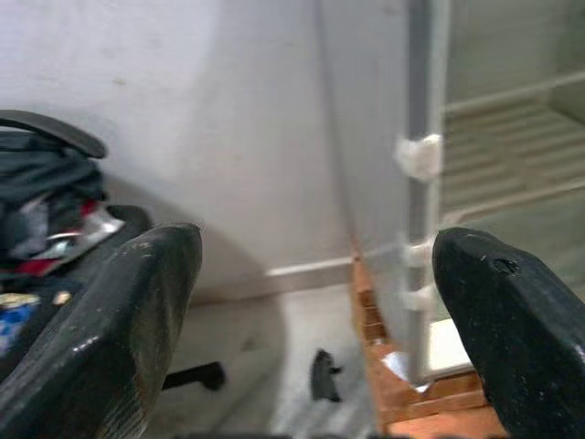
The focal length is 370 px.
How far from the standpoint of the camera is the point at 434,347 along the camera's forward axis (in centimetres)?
61.7

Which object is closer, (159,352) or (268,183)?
(159,352)

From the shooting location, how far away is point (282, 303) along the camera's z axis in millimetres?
1040

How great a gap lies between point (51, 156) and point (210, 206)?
1.153ft

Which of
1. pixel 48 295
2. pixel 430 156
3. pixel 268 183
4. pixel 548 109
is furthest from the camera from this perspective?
pixel 268 183

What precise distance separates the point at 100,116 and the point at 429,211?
2.273 ft

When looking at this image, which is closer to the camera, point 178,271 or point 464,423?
point 178,271

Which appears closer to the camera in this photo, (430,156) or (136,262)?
(136,262)

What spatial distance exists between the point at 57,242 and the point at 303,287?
0.632 meters

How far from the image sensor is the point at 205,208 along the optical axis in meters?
0.903

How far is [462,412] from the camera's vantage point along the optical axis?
687mm

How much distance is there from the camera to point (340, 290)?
103.6 cm

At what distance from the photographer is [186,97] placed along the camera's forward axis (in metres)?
0.755

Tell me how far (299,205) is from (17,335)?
595mm

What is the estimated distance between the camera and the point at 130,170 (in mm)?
843

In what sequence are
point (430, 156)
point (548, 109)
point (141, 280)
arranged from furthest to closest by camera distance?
1. point (548, 109)
2. point (430, 156)
3. point (141, 280)

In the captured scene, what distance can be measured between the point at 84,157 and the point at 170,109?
0.201 metres

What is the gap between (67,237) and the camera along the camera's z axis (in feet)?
1.963

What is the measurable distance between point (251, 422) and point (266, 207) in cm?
48.9

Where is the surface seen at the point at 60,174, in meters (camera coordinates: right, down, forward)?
(-0.380, -0.075, 0.604)

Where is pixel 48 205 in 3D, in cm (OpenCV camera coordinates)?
(-38.9, -2.4, 58.7)

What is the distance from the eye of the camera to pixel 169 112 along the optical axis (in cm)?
77.1

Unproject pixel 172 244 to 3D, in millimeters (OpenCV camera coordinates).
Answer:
(-26, 5, 79)
